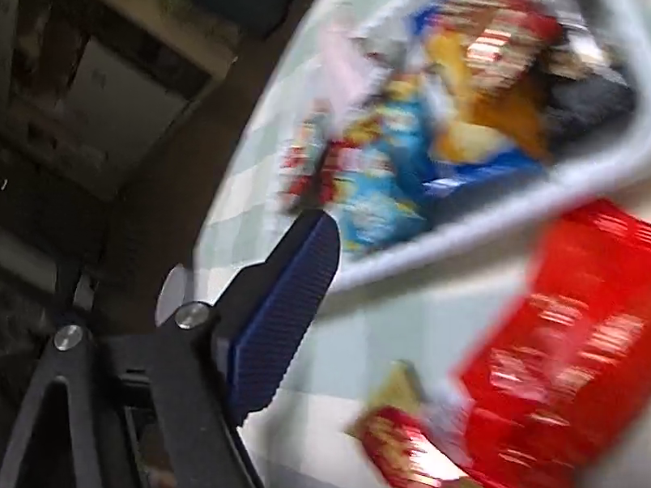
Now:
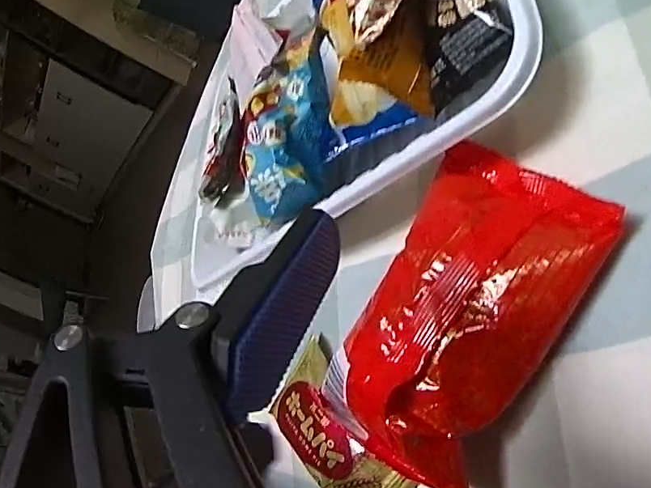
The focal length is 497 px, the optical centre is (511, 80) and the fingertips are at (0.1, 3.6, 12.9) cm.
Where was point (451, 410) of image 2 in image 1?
[570, 443]
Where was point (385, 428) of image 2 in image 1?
[498, 458]
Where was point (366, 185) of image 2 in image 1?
[486, 228]
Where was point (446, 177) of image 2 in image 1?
[567, 226]
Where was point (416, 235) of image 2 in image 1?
[536, 279]
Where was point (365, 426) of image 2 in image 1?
[473, 454]
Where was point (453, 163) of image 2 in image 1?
[576, 213]
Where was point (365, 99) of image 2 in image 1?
[477, 139]
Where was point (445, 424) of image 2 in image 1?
[558, 455]
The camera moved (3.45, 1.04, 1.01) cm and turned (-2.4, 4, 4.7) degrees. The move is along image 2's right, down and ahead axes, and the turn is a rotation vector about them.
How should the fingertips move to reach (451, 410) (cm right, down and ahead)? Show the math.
Match in image 1: (570, 443)
Lens distortion: too large to triangulate
Depth ≈ 11.6 cm
Right of the camera ≈ -1.7 cm
Down from the camera ≈ 9.2 cm
From the fingertips = (right, down, depth) − fingertips = (-1.7, 9.2, 11.6) − (0.1, 3.6, 12.9) = (-1.8, 5.6, -1.3) cm
If I closed now, would that point be between the fingertips? no
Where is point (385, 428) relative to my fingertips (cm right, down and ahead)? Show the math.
Match in image 1: (498, 458)
Lens distortion: too large to triangulate
Depth ≈ 11.5 cm
Right of the camera ≈ -3.7 cm
Down from the camera ≈ 10.1 cm
From the fingertips = (right, down, depth) − fingertips = (-3.7, 10.1, 11.5) − (0.1, 3.6, 12.9) = (-3.8, 6.5, -1.4) cm
If I closed now, would that point be between the fingertips? no
